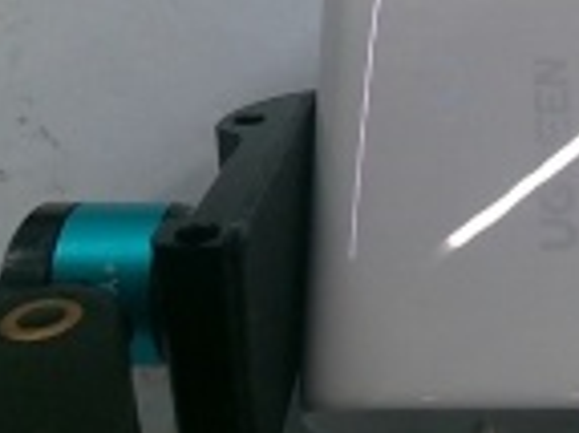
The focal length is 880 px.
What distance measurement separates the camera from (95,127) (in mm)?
121

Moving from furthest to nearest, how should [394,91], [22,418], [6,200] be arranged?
[6,200]
[394,91]
[22,418]

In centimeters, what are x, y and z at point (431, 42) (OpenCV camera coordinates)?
(1.4, -1.7, 8.6)

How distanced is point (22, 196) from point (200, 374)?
0.055m

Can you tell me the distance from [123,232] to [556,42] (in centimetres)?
4.5

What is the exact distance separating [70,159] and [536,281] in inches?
2.63

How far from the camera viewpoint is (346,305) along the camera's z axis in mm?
80

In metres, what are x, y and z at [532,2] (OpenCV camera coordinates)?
(0.025, -0.022, 0.085)

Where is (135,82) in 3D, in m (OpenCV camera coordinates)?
(-0.020, -0.018, 0.123)

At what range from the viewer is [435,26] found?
0.283ft

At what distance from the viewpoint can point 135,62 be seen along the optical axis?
0.406 ft

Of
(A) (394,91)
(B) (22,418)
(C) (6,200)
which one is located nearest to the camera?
(B) (22,418)

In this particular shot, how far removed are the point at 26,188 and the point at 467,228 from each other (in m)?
0.063

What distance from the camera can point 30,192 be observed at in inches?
4.69

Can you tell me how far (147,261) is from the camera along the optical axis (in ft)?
0.264

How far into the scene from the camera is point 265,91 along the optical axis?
0.120 m

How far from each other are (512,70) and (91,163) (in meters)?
0.059

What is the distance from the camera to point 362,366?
0.257ft

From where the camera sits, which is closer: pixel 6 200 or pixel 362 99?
pixel 362 99

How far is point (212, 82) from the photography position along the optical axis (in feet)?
0.398

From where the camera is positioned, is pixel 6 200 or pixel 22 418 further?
pixel 6 200

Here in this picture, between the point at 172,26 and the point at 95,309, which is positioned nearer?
the point at 95,309
